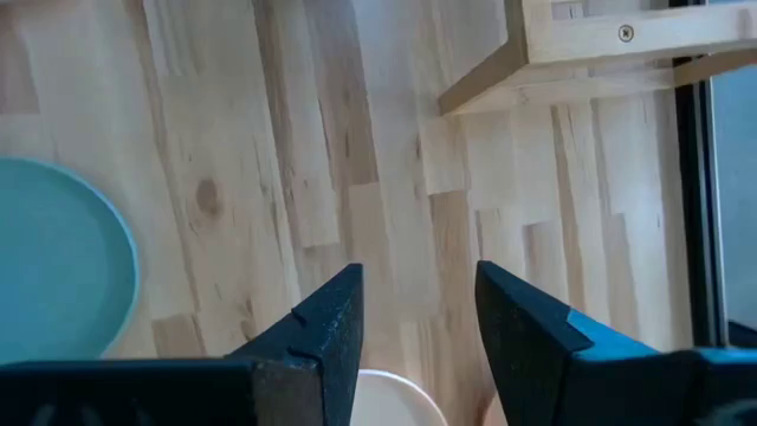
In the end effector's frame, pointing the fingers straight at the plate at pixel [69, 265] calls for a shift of 28 centimetres left and 10 centimetres down.
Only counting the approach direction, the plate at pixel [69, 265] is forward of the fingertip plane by 19 centimetres.
